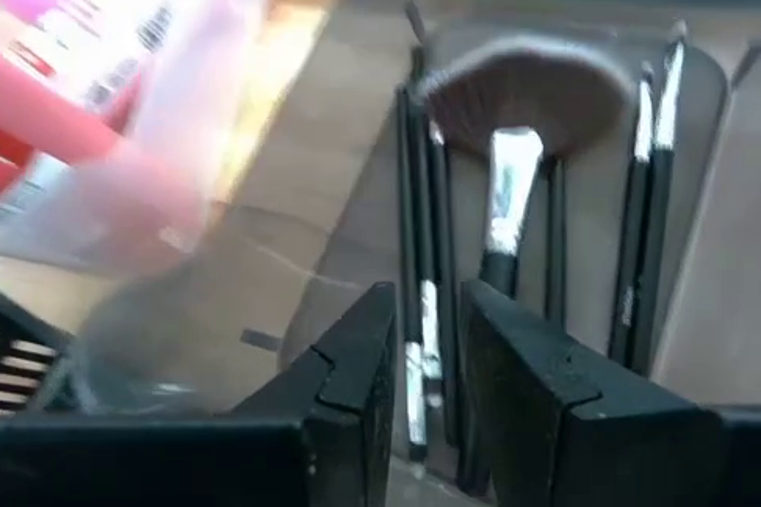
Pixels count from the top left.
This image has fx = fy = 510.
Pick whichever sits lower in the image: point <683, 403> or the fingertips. point <683, 403>
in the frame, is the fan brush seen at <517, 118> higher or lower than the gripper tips higher
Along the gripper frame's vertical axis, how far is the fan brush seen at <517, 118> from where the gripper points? 25 mm up
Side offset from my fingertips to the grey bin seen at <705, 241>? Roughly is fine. 93 mm to the right
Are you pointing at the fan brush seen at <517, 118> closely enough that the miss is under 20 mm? no
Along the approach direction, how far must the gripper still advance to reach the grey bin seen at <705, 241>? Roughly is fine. approx. 57 mm
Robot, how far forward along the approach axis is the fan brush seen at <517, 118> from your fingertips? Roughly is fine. approx. 101 mm
